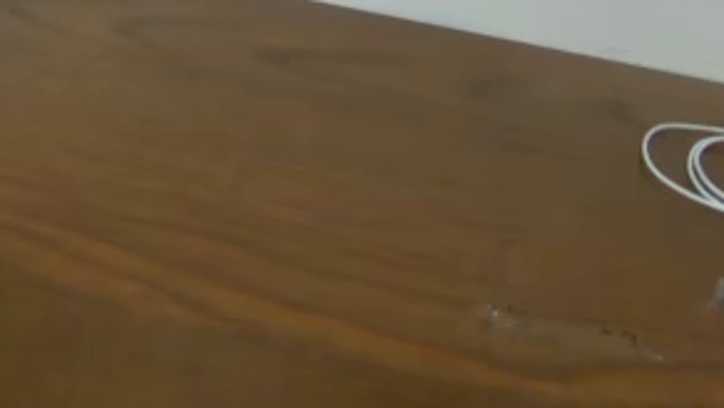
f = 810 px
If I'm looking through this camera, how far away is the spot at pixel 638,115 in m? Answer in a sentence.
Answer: Looking through the camera, the spot at pixel 638,115 is about 0.543 metres away.
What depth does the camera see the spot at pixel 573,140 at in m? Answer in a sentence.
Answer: Looking through the camera, the spot at pixel 573,140 is about 0.502 metres away.
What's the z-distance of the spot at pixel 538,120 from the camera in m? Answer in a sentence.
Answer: Relative to the camera, the spot at pixel 538,120 sits at a depth of 0.516 metres.
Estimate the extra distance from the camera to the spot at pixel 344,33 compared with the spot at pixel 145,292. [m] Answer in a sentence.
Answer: How much farther the spot at pixel 344,33 is than the spot at pixel 145,292 from the camera: 0.233 metres.
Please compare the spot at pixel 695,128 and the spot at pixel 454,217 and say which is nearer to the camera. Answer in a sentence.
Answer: Between the spot at pixel 695,128 and the spot at pixel 454,217, the one that comes first in depth is the spot at pixel 454,217.
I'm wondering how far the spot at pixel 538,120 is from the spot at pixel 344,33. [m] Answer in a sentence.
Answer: The straight-line distance between the spot at pixel 344,33 and the spot at pixel 538,120 is 0.156 metres.
